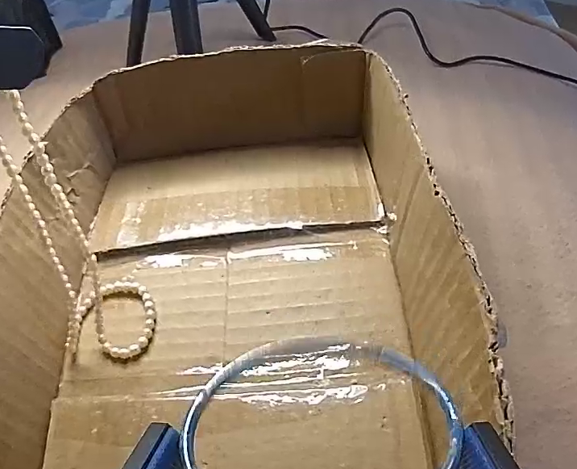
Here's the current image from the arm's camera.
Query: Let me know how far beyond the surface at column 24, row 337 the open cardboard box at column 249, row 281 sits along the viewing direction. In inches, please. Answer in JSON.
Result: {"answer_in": 1.6}
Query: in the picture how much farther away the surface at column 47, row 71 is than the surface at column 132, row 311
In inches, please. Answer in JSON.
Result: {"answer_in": 9.1}
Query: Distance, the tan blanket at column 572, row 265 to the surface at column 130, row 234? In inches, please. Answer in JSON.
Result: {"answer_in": 9.0}
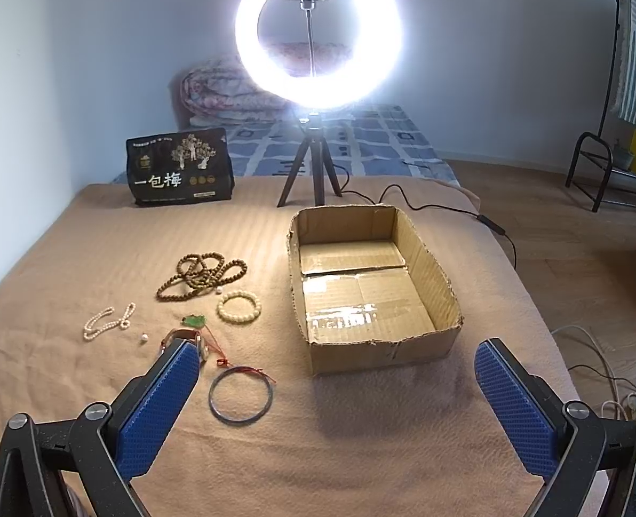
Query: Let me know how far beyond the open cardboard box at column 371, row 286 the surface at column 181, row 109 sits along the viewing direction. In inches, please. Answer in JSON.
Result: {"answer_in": 29.8}
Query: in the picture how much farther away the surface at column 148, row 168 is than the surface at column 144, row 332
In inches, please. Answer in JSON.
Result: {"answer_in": 9.3}
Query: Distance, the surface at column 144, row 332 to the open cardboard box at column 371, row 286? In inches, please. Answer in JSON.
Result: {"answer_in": 12.4}
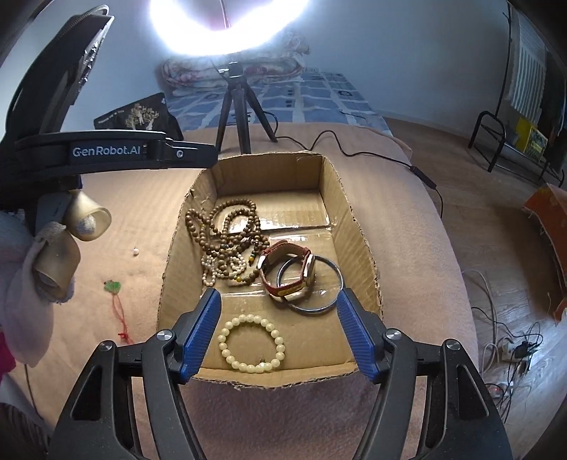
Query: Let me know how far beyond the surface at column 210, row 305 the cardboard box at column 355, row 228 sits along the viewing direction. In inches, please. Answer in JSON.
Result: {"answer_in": 3.9}
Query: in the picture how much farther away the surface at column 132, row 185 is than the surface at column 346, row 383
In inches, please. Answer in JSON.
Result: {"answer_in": 8.7}
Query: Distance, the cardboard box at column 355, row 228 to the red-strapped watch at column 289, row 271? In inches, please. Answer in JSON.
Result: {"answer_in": 3.3}
